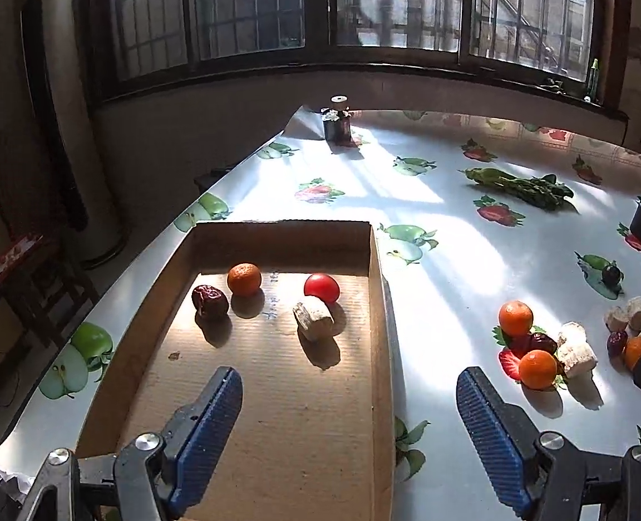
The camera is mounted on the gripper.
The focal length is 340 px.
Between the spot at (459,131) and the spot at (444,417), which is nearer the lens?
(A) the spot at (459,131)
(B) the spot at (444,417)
(B) the spot at (444,417)
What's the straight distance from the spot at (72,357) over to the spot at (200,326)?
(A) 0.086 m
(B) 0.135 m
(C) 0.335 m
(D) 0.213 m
(B) 0.135 m
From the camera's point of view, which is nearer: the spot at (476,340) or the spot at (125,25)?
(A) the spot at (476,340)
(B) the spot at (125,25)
(A) the spot at (476,340)
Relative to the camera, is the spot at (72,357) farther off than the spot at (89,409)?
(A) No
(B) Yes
(B) Yes
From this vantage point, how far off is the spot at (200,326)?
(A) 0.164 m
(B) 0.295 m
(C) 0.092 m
(B) 0.295 m
